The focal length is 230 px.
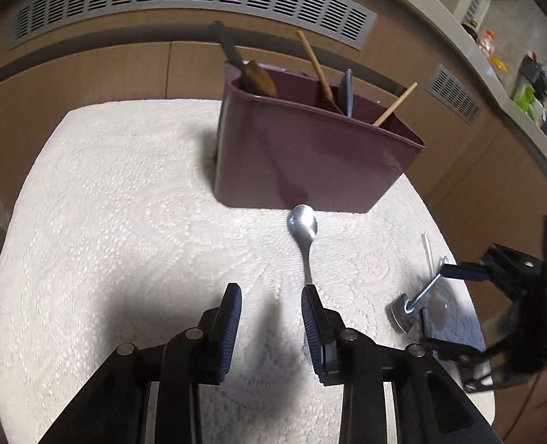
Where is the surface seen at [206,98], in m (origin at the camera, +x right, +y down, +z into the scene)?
(-0.106, -0.200, 0.325)

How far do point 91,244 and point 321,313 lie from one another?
7.50 inches

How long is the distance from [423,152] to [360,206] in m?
0.485

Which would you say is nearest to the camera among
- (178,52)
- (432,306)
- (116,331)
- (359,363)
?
(359,363)

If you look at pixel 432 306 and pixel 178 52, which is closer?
pixel 432 306

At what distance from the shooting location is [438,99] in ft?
1.303

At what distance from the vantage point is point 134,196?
0.196 m

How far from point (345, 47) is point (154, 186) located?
0.358m

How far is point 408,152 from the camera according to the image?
0.190 meters

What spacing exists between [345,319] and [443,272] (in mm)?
134

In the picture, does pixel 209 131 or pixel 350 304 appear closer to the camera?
pixel 350 304

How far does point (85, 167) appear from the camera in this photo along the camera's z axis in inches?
7.73

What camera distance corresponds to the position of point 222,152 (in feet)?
0.586

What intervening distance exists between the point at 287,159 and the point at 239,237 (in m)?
0.080

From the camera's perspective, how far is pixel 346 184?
0.712 feet

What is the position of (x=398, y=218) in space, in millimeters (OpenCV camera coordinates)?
(174, -5, 290)

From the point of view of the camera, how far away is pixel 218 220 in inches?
8.18

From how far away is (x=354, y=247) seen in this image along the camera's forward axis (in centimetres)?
23.6

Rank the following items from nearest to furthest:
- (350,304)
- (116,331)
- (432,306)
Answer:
(116,331) → (350,304) → (432,306)

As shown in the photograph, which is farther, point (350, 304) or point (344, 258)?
point (344, 258)

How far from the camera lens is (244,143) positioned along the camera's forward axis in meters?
0.162

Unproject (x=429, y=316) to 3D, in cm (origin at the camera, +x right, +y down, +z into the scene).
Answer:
(18.1, 10.7, 20.6)

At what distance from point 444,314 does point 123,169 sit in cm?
41.6
